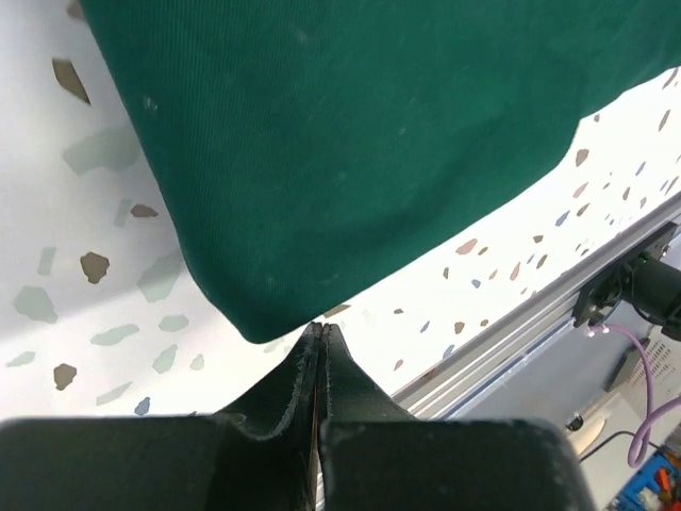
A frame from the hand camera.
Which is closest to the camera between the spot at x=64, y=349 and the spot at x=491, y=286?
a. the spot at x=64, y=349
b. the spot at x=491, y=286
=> a.
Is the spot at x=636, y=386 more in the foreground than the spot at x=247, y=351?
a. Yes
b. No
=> b.
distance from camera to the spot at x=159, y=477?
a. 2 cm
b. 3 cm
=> b.
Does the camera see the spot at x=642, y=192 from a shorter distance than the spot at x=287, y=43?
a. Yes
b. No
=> b.
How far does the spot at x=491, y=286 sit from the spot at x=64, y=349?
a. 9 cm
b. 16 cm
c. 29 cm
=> c.
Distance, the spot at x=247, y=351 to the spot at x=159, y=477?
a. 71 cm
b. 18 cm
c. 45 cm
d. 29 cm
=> b.
